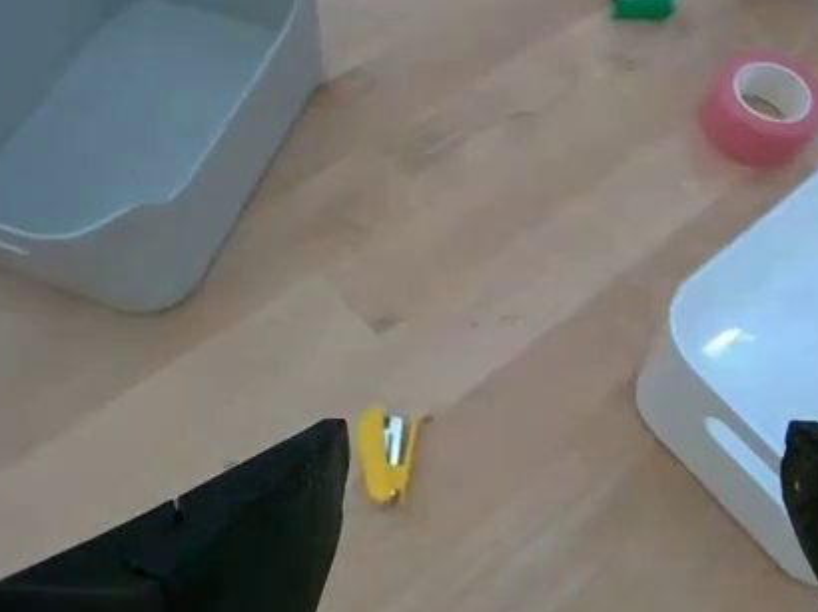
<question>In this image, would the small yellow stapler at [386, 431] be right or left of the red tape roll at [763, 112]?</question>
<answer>left</answer>
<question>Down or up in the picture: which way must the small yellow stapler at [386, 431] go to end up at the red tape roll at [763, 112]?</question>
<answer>up</answer>
